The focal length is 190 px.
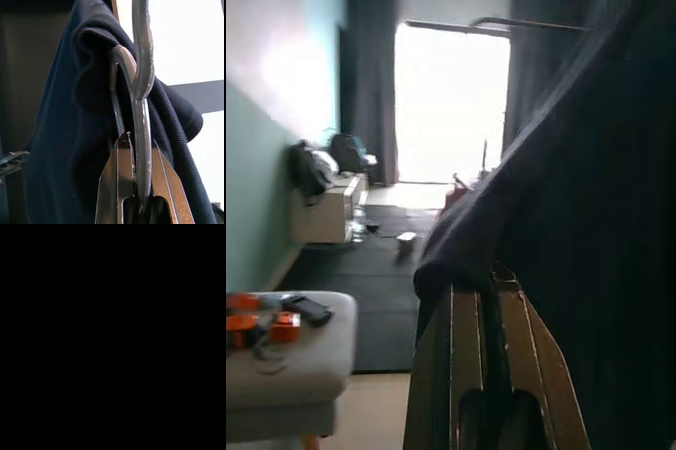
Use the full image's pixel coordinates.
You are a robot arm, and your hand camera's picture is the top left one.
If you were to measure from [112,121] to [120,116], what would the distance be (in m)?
0.010

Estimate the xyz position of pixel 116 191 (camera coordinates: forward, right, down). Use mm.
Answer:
(66, 2, 28)

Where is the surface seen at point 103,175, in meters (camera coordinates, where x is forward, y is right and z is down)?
(0.074, -0.003, 0.025)

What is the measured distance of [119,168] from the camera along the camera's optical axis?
7.2 centimetres

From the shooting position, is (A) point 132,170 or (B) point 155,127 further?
(B) point 155,127

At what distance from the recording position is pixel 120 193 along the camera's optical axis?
6.4 centimetres

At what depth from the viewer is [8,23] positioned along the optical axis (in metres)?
0.843

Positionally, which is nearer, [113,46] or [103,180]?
[103,180]

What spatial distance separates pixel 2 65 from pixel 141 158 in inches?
36.44

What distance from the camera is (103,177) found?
0.240 feet

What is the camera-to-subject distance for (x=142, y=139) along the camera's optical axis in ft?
0.228

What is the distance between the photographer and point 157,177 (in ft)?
0.227

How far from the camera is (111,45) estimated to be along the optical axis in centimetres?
10.2

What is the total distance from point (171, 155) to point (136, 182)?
0.041 metres

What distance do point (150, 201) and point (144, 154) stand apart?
0.67 inches

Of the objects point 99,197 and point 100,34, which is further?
point 100,34

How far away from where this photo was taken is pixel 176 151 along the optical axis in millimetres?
103

